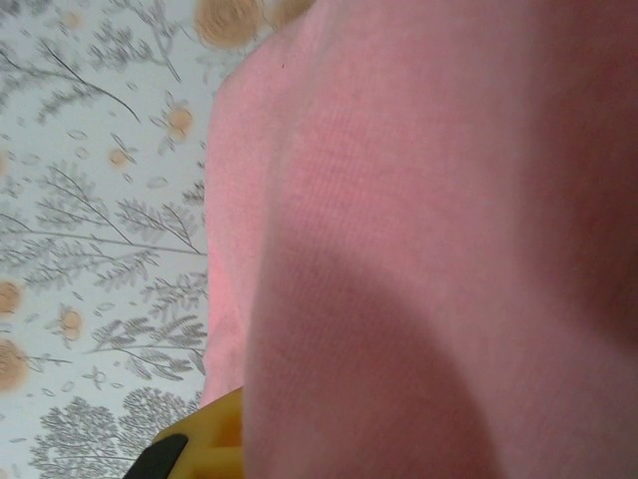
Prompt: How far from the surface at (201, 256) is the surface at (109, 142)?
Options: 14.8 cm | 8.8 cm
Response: 8.8 cm

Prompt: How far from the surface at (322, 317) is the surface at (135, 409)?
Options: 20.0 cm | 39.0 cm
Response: 20.0 cm

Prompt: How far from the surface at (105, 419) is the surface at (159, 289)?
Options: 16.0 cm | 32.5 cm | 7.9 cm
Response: 7.9 cm

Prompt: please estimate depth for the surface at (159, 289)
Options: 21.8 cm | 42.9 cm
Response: 21.8 cm

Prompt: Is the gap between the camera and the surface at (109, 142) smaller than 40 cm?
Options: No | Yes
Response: Yes

